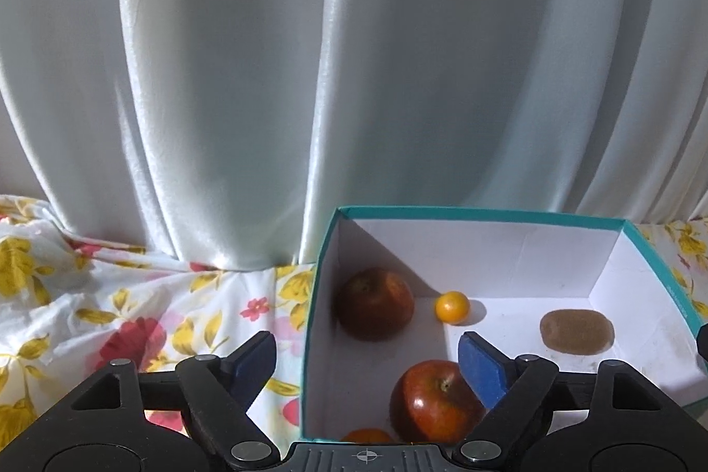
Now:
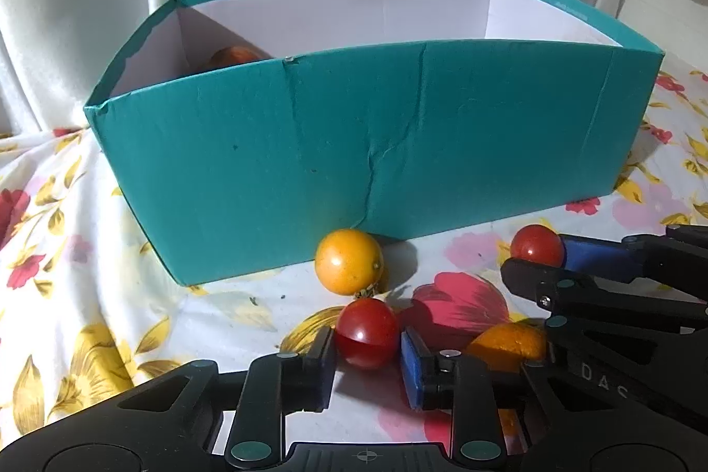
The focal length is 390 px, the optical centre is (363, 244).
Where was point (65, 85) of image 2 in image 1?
[211, 237]
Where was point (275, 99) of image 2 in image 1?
hidden
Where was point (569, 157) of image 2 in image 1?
hidden
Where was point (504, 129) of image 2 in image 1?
hidden
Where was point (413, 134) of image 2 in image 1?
hidden
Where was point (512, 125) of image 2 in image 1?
hidden
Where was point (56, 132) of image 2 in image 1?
[192, 266]
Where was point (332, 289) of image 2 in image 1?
out of view
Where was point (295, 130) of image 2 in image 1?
hidden
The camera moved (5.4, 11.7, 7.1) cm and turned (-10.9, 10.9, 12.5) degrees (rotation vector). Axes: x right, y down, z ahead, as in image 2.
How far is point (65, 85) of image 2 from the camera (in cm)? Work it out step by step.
Same point in image 1: (211, 237)
Lens distortion: too large to triangulate
Depth by eye ≈ 26.7 cm
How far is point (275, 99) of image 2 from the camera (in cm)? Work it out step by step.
Same point in image 1: hidden, so can't triangulate
Depth by eye ≈ 12.8 cm
